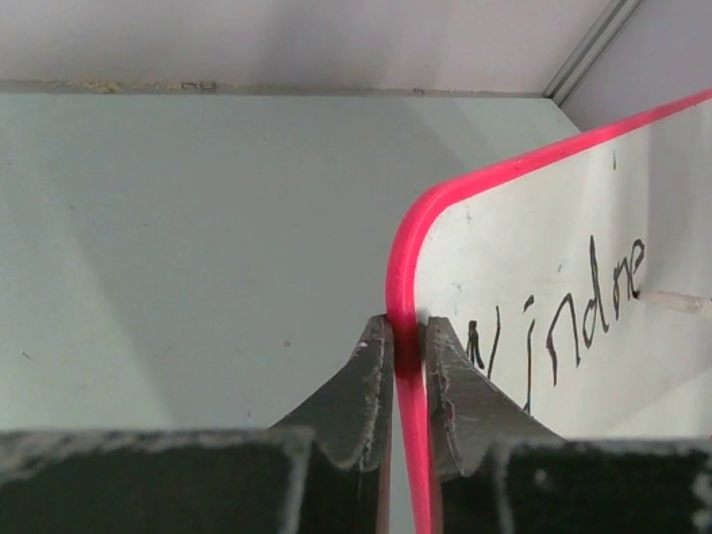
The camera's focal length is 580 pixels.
Compute the depth of point (x=350, y=373) in camera coordinates. [cm] Just the number.
10.5
does point (x=77, y=331) exceed 50 cm in distance from the camera
Return a boolean.
False
Roughly how far is point (x=437, y=127) from point (x=383, y=388) in the actual scene (cm)? Just the number.
59.0
Does the camera see point (x=222, y=304) from a shorter distance than point (x=383, y=388)? Return a boolean.
False
